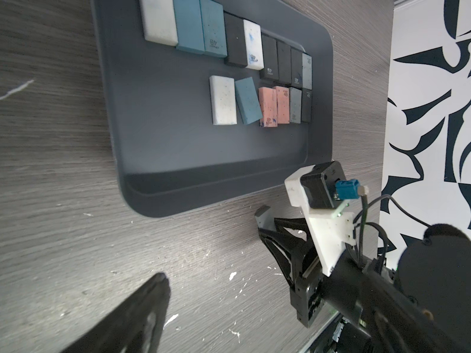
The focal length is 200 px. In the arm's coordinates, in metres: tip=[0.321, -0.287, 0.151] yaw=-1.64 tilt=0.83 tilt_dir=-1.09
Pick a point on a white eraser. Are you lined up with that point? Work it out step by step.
White eraser: at (157, 15)
Going straight down, the gripper lands at: (166, 221)
Error right in the image ≈ -0.007 m
Error up in the image ≈ 0.165 m
Image right, in the arm's axes = (cos(yaw), sin(yaw)) = (cos(-1.64), sin(-1.64)) = (-0.069, -0.998)
Image up, in the arm's axes = (-sin(yaw), cos(yaw)) = (0.998, -0.069)
Move = error right * image right + error up * image up = -0.007 * (-0.069, -0.998) + 0.165 * (0.998, -0.069) = (0.165, -0.004) m
Target = tip + move = (0.321, -0.287) + (0.165, -0.004) = (0.486, -0.291) m
Distance to move = sqrt(0.165^2 + (-0.004)^2) = 0.165 m
Lined up (within 0.02 m)? 0.165 >= 0.02, so no
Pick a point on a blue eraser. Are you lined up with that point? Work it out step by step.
Blue eraser: at (247, 97)
Going straight down, the gripper lands at: (166, 221)
Error right in the image ≈ 0.084 m
Error up in the image ≈ 0.120 m
Image right, in the arm's axes = (cos(yaw), sin(yaw)) = (cos(-1.64), sin(-1.64)) = (-0.069, -0.998)
Image up, in the arm's axes = (-sin(yaw), cos(yaw)) = (0.998, -0.069)
Move = error right * image right + error up * image up = 0.084 * (-0.069, -0.998) + 0.120 * (0.998, -0.069) = (0.114, -0.092) m
Target = tip + move = (0.321, -0.287) + (0.114, -0.092) = (0.435, -0.379) m
Distance to move = sqrt(0.114^2 + (-0.092)^2) = 0.146 m
Lined up (within 0.02 m)? 0.146 >= 0.02, so no
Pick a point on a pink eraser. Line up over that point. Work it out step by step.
Pink eraser: at (282, 93)
Going straight down, the gripper lands at: (166, 221)
Error right in the image ≈ 0.145 m
Error up in the image ≈ 0.136 m
Image right, in the arm's axes = (cos(yaw), sin(yaw)) = (cos(-1.64), sin(-1.64)) = (-0.069, -0.998)
Image up, in the arm's axes = (-sin(yaw), cos(yaw)) = (0.998, -0.069)
Move = error right * image right + error up * image up = 0.145 * (-0.069, -0.998) + 0.136 * (0.998, -0.069) = (0.126, -0.154) m
Target = tip + move = (0.321, -0.287) + (0.126, -0.154) = (0.447, -0.441) m
Distance to move = sqrt(0.126^2 + (-0.154)^2) = 0.199 m
Lined up before moving (within 0.02 m)? 0.199 >= 0.02, so no
